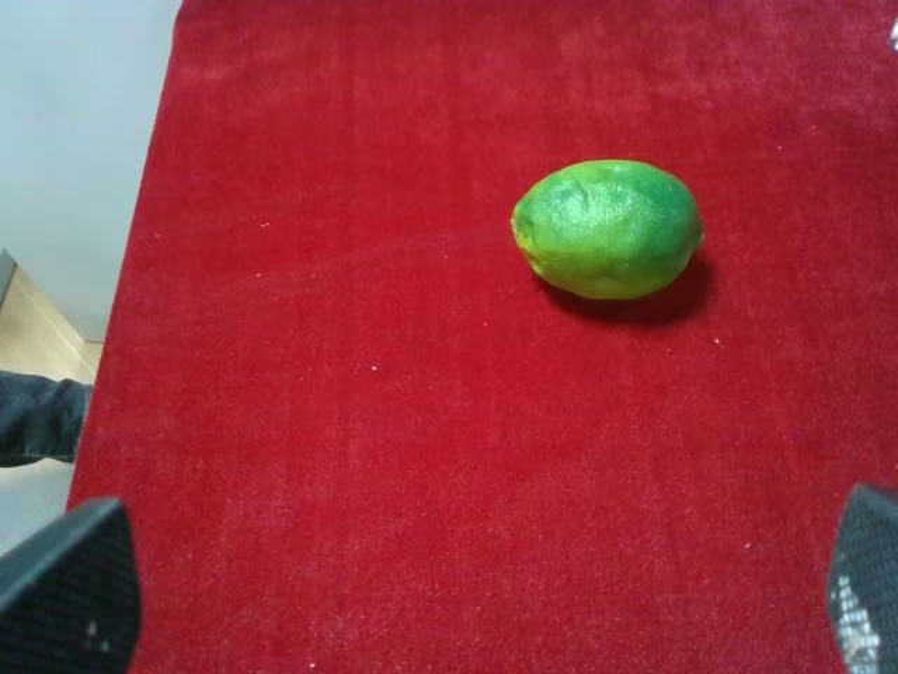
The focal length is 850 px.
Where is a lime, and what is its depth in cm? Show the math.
Location: (606, 229)
Endpoints: (512, 230), (703, 230)
Size in the image = 703 - 512 = 191 px
Actual size ≈ 8.3 cm
Distance = focal length * actual size / size in the image = 850 * 8.3 / 191 = 36.9 cm
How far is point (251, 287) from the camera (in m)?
0.417
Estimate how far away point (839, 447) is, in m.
0.366
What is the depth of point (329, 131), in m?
0.471
